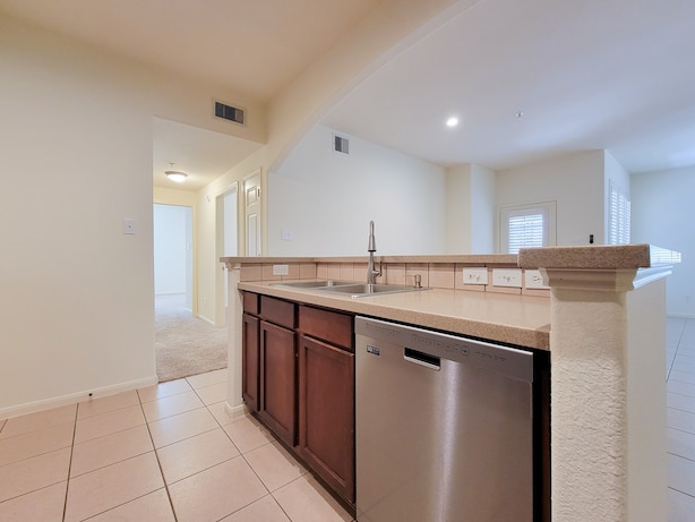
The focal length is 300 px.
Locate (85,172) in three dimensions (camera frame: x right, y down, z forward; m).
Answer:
(-2.03, -0.69, 2.40)

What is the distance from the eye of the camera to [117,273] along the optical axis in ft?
8.29

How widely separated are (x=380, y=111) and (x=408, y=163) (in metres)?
1.51

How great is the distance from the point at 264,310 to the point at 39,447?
149cm

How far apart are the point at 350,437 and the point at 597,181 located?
533 centimetres

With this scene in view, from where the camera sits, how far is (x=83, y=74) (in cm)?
241

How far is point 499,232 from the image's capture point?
5.65m

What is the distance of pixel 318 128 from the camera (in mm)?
3681

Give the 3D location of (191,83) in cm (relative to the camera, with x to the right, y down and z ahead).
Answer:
(-148, -169, 292)

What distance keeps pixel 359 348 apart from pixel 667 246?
7.16 metres

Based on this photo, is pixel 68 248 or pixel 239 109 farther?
pixel 239 109

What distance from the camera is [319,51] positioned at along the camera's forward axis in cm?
256

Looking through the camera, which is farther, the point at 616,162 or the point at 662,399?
the point at 616,162

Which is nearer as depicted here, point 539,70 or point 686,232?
point 539,70

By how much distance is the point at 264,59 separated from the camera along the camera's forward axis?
2661 millimetres

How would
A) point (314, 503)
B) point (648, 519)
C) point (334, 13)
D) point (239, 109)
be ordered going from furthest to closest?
point (239, 109), point (334, 13), point (314, 503), point (648, 519)

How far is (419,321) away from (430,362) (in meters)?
0.13

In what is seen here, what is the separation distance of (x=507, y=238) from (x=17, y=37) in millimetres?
6436

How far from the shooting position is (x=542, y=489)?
702mm

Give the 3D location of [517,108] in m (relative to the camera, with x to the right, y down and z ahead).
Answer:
(1.88, -1.68, 3.31)

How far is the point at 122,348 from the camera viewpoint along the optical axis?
254 cm

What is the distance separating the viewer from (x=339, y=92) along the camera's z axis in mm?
2439

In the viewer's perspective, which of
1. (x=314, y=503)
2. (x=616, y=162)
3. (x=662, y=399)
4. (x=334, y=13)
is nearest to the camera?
(x=662, y=399)
